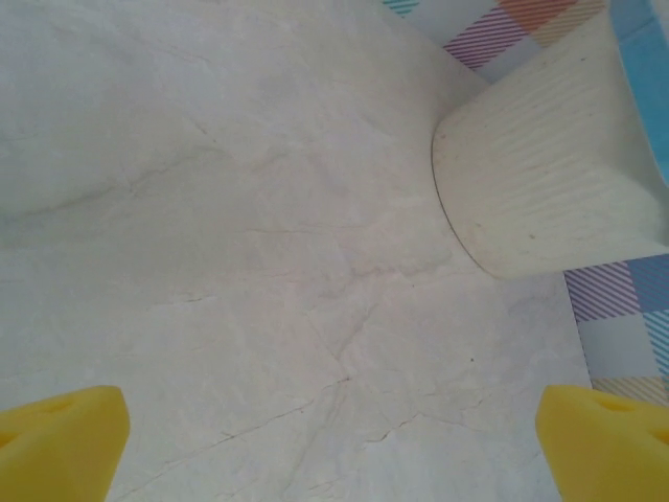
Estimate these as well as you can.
the spot at pixel (119, 306) distance from viewpoint: 210 mm
farther target (the spot at pixel (100, 277), the spot at pixel (625, 480)): The spot at pixel (100, 277)
the spot at pixel (79, 256) z distance from camera: 204 mm
the spot at pixel (454, 90) z distance from camera: 552 mm
